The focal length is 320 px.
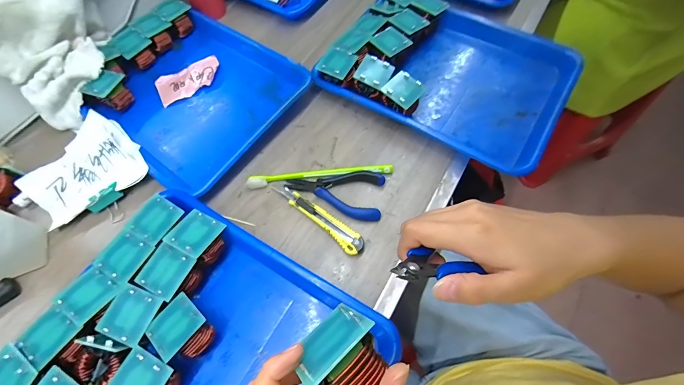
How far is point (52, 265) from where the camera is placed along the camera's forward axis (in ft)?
1.306

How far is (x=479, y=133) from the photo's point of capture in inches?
17.64

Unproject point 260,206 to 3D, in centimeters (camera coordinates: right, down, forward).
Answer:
(-10.6, 1.8, 41.4)

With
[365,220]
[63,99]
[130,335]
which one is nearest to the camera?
[130,335]

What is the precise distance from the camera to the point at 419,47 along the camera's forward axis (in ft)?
1.740

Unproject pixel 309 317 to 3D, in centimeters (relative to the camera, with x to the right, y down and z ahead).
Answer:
(-3.4, 13.2, 33.8)

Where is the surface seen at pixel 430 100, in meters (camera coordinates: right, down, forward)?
(0.130, -0.136, 0.471)

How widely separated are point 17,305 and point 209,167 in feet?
0.869

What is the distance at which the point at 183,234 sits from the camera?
1.115ft

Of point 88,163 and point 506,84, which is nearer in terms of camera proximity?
point 88,163

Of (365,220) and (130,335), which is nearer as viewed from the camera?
(130,335)

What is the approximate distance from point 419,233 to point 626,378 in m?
0.509

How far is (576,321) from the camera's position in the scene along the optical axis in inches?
19.15

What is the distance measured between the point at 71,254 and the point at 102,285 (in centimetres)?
12.5

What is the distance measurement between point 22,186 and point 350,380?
1.595 feet

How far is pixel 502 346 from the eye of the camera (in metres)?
0.386

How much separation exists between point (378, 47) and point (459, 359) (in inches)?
17.51

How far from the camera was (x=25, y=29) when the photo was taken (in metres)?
0.414

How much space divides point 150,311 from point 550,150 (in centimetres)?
142.7

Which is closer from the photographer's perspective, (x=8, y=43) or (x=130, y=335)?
(x=130, y=335)

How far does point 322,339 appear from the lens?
18.7 cm

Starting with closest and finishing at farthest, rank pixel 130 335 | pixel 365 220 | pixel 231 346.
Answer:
pixel 130 335, pixel 231 346, pixel 365 220

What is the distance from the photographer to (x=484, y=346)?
1.294 feet
